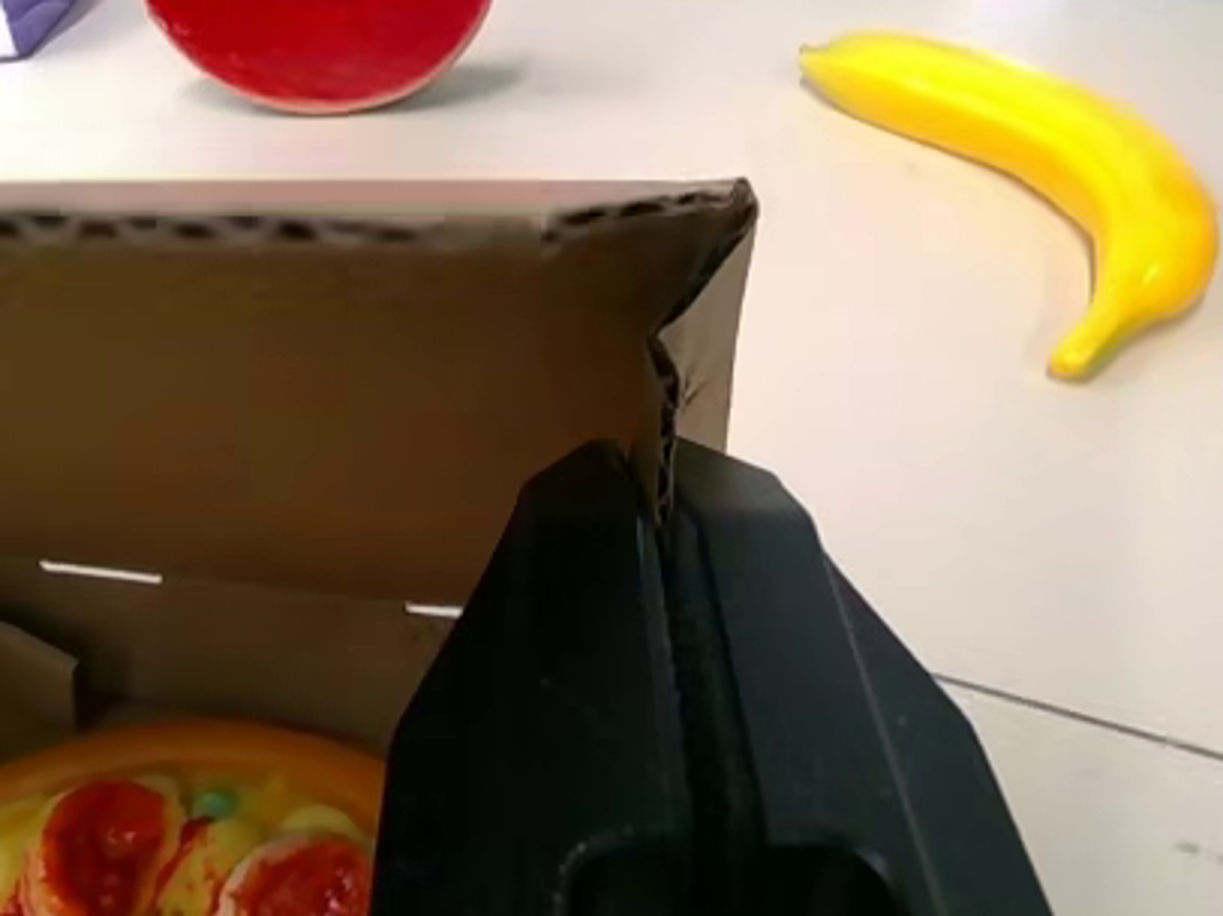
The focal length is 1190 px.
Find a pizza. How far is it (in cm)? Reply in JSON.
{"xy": [136, 902], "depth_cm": 21.6}
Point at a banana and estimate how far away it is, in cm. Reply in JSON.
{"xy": [1086, 151], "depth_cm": 38.5}
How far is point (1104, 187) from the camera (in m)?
0.374
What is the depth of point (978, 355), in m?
0.350
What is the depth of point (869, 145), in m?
0.445
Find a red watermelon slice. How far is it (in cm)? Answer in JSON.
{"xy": [317, 31], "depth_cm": 47.1}
